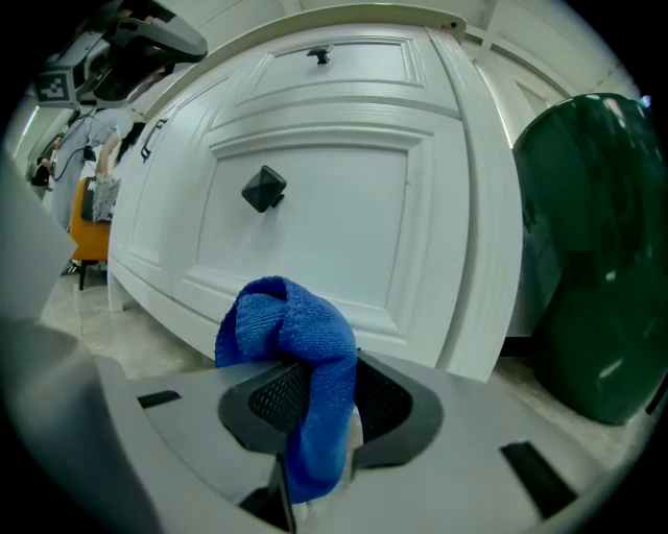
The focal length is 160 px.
1. Of the door panel at (x=312, y=198) and the blue cloth at (x=296, y=350), is the latter farther from the camera? (Y/N)
N
2. From where the camera sits, does the spot at pixel (x=194, y=271) lie nearer than the spot at pixel (x=388, y=298)? (Y/N)
N
3. the camera and the spot at pixel (x=294, y=198) more than 0.07 meters apart? (Y/N)
Y
4. Kindly provide the distance between the spot at pixel (x=317, y=398) and the door panel at (x=312, y=198).
0.139 meters
5. Out of the spot at pixel (x=317, y=398) and the spot at pixel (x=416, y=353), which is closer in?
The spot at pixel (x=317, y=398)
6. Where along the depth axis is the spot at pixel (x=472, y=340), counting from the camera?
0.092 meters
